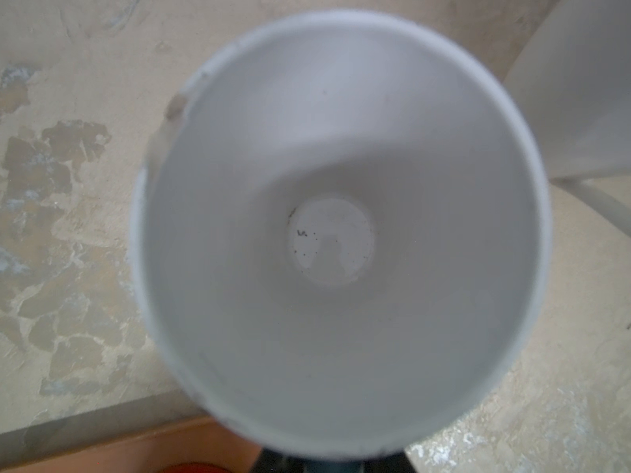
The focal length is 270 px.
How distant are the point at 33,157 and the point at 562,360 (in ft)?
1.073

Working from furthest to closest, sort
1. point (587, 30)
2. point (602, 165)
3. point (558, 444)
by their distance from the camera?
point (558, 444) > point (602, 165) > point (587, 30)

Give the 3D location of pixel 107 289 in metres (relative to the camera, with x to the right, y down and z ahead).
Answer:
(-0.117, 0.028, 0.159)

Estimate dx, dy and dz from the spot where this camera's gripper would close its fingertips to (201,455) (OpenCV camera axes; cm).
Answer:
(-6.6, 6.2, 5.4)

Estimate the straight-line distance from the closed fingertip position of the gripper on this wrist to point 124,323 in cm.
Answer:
12.9

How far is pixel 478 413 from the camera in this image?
0.148 metres

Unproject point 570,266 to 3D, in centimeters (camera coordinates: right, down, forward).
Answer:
(15.2, 1.7, 14.9)

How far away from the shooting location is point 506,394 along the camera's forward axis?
148mm

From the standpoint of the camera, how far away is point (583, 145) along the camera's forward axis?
98 mm

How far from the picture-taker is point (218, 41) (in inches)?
6.38

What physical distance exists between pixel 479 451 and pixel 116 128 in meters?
0.273

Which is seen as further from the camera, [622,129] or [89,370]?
[89,370]

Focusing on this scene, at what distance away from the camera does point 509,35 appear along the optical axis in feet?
0.510

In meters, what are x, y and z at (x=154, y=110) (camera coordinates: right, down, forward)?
(-0.094, -0.070, 0.162)

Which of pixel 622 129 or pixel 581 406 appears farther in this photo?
pixel 581 406

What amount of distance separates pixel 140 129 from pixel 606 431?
31.8 centimetres

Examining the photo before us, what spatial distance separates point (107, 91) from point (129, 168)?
0.149ft

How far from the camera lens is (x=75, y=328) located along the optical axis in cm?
15.9

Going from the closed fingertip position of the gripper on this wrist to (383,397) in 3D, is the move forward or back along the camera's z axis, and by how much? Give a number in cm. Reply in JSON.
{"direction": "back", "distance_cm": 3.2}

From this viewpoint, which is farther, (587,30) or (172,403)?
(172,403)

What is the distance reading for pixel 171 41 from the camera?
0.163 meters

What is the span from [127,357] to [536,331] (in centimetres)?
23.5

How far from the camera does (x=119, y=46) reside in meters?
0.164

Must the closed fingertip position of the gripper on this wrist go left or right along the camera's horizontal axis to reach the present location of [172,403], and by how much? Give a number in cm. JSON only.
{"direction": "left", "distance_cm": 8.4}

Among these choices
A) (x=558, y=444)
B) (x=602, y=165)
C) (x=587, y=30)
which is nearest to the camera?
(x=587, y=30)

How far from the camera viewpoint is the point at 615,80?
7.5cm

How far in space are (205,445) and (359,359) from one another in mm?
123
